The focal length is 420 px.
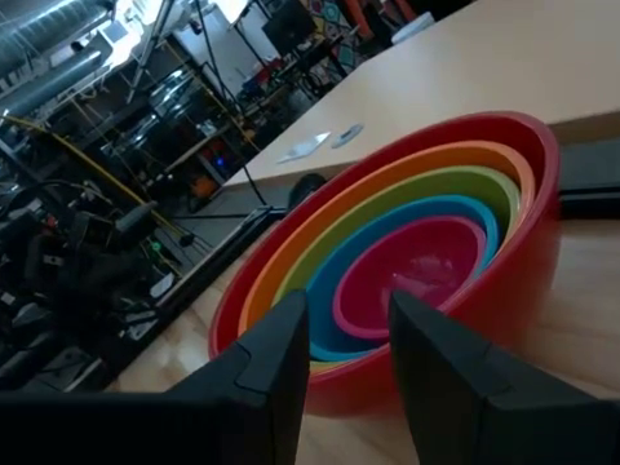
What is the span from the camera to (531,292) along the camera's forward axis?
7.44 inches

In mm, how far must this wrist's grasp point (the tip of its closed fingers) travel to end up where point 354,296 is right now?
219

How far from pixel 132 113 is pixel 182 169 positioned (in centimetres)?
83.3

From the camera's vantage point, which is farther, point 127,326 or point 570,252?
point 127,326

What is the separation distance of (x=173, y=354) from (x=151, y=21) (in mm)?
5025

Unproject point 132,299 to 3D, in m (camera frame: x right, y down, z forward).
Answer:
(-0.295, 0.111, 0.692)

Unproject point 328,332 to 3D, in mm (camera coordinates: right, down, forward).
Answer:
(13, 72, 300)

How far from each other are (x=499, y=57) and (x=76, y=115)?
497.4 cm

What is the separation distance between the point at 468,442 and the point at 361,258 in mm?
278

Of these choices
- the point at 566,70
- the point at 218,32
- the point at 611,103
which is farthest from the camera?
the point at 218,32

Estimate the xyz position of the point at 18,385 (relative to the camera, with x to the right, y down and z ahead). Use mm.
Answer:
(-641, 337, 907)

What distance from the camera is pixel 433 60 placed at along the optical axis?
86.9cm

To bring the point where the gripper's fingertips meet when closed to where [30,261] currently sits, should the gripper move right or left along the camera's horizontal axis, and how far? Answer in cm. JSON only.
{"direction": "left", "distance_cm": 36.9}

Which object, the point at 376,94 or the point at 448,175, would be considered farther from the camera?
the point at 376,94

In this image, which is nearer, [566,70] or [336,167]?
[566,70]

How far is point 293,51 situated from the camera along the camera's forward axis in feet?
13.392

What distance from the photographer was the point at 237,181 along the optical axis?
1.213m

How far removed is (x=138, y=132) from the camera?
4.767m

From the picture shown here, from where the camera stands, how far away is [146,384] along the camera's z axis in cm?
58.5

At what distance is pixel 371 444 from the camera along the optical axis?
0.276m

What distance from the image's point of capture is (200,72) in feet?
15.929

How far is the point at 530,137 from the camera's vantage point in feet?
0.814

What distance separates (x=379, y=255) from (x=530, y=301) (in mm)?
156

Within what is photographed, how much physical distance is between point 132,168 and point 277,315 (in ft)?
16.938

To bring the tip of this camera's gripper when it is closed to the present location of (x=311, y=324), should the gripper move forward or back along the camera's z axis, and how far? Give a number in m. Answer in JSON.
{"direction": "forward", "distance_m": 0.198}

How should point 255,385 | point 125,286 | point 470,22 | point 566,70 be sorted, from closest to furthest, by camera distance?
1. point 255,385
2. point 566,70
3. point 125,286
4. point 470,22

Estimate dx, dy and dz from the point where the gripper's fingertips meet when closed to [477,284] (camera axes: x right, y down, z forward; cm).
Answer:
(5.8, 0.2, 6.1)
